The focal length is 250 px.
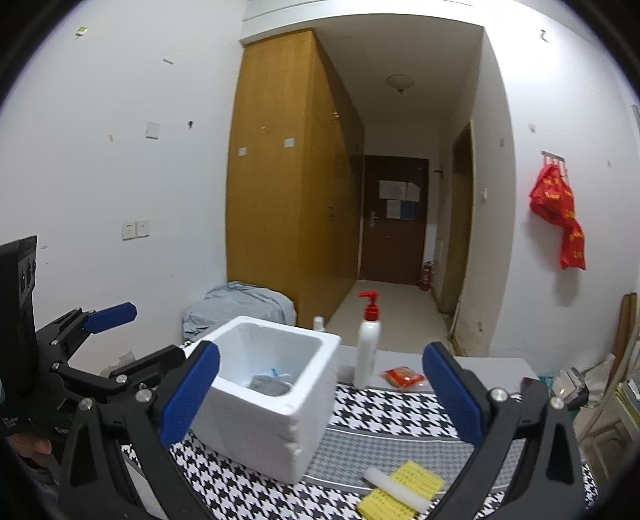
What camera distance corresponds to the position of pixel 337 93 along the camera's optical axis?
1.89 metres

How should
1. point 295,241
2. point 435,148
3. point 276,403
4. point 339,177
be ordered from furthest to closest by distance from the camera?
1. point 435,148
2. point 339,177
3. point 295,241
4. point 276,403

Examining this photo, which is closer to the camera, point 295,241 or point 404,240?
point 295,241

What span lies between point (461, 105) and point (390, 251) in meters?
2.49

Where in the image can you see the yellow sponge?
(417, 477)

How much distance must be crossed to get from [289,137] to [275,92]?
39.4 centimetres

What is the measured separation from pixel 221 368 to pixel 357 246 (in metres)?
3.54

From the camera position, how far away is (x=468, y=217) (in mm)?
2315

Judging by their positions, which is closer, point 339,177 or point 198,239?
point 198,239

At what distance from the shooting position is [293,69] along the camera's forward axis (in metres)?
1.25

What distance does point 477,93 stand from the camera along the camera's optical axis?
1274 millimetres

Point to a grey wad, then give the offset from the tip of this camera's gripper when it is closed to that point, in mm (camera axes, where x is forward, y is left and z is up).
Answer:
[270,385], offset (210, 77, -135)

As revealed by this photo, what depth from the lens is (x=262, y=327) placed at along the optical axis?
37.7 centimetres

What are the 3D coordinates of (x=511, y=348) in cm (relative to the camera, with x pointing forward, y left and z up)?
(112.5, -117.8, -47.3)

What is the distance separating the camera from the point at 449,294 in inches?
102.78

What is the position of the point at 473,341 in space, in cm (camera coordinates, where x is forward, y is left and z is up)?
(146.7, -110.1, -50.0)

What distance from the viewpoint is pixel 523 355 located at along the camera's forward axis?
1.10m

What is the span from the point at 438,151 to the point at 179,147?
3.58 m

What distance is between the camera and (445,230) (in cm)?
278.4
